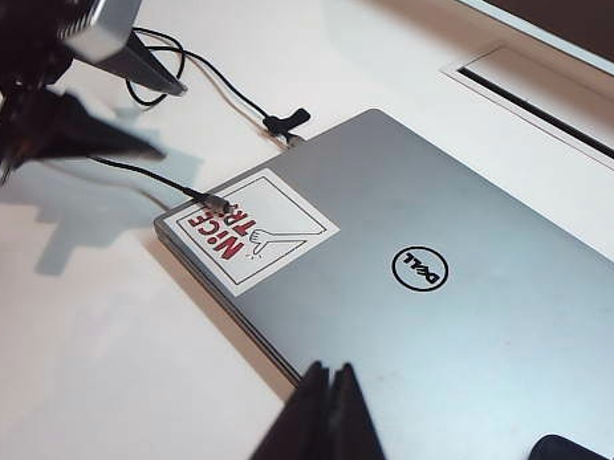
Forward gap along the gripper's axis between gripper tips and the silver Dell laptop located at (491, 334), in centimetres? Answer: 21.0
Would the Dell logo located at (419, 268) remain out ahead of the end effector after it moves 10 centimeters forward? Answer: Yes
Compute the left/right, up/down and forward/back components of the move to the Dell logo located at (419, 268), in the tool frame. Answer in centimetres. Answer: right: 2.4, down: 20.9, forward: 25.9
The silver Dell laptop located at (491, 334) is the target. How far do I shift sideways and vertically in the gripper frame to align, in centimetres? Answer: right: 6.9, down: 22.1
